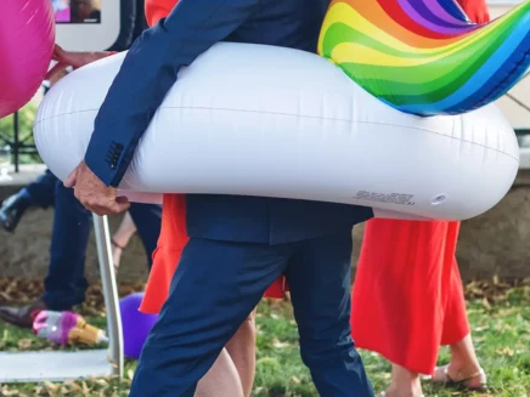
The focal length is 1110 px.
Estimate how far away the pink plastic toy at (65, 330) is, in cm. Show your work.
Edges: (32, 328), (105, 331)
Actual span ~ 28.0 cm
Span in the image = sqrt((105 - 32)**2 + (331 - 328)**2) = 73 px
Distance = focal length * actual span / span in the image = 1110 * 28.0 / 73 = 425.8 cm
